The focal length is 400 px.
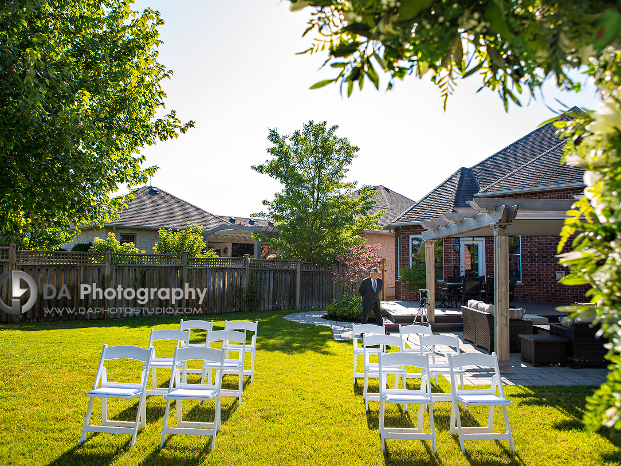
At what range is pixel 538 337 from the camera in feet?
26.4

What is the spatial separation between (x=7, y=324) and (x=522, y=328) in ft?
46.9

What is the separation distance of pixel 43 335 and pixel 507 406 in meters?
10.9

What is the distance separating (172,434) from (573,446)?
15.3 feet

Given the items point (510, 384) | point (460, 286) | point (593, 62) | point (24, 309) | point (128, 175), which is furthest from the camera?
point (460, 286)

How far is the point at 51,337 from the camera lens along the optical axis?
10.1 m

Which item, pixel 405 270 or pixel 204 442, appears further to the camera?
pixel 405 270

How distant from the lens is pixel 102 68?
273 inches

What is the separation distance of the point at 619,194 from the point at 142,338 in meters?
10.7

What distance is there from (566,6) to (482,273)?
1698 cm

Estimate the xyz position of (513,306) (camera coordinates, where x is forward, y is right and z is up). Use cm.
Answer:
(1352, 690, -252)

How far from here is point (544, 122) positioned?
1.50 m

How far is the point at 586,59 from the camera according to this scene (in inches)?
46.8

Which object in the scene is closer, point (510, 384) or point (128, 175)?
point (510, 384)

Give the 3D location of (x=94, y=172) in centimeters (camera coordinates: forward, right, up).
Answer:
(651, -354, 99)

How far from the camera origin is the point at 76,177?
6141 millimetres

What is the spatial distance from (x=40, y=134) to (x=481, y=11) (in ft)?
20.5

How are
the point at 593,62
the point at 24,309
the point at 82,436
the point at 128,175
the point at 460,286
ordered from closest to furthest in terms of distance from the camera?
the point at 593,62 → the point at 82,436 → the point at 128,175 → the point at 24,309 → the point at 460,286

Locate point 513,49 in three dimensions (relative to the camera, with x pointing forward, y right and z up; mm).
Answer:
(1285, 658, 593)

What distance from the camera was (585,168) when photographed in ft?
4.43

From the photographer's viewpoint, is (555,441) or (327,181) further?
(327,181)

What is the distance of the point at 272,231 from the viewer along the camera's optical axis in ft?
72.3

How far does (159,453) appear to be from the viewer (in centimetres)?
432
